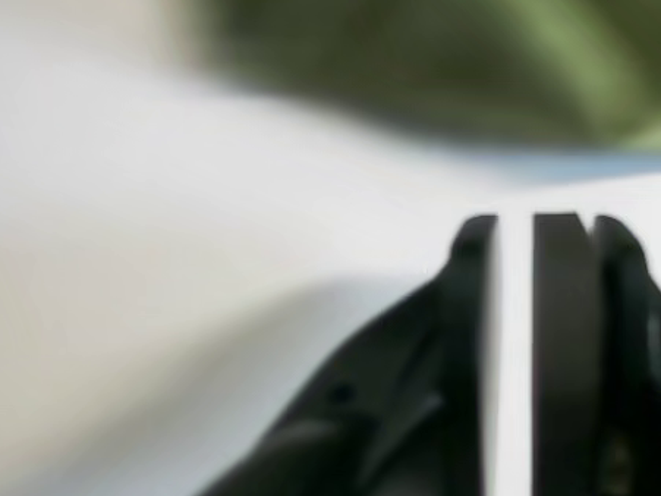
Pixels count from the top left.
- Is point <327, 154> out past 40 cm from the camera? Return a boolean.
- False
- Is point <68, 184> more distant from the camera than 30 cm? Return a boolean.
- False
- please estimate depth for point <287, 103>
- 15.7 cm.
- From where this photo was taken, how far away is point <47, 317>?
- 16.5 cm.
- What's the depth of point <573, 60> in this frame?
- 13.8 cm.
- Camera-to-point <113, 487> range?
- 16.1 cm.
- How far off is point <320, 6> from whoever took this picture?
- 15.5 cm.
